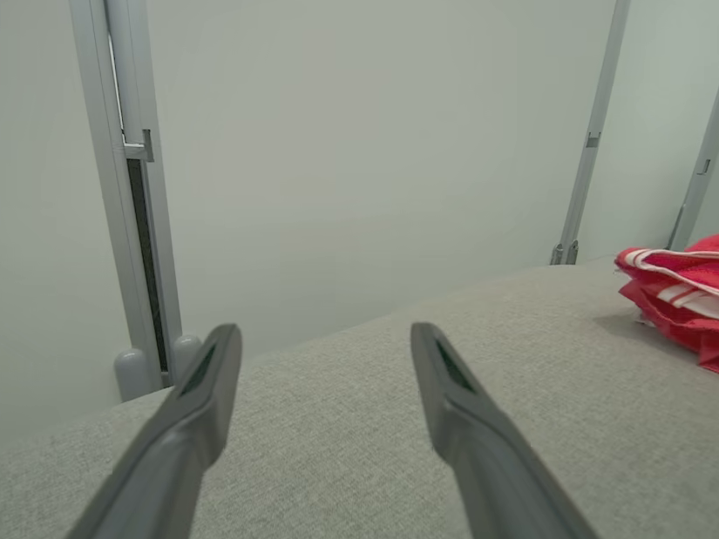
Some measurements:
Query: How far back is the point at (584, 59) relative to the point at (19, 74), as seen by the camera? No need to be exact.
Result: 580 mm.
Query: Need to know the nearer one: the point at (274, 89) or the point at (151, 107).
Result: The point at (151, 107).
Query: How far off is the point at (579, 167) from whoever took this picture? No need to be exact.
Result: 1101 mm.
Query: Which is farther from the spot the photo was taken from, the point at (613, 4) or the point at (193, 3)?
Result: The point at (613, 4).
